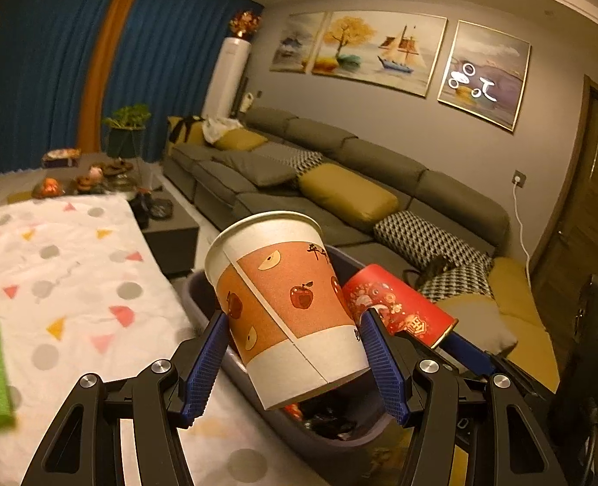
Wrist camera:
I'd like to know the distance between the spot at pixel [239, 53] and the apple-print orange-and-white cup at [285, 308]. In mm, please. No need to be exact. Return JSON. Answer: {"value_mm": 3352}
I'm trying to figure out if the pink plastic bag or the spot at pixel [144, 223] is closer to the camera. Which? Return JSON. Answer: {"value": null}
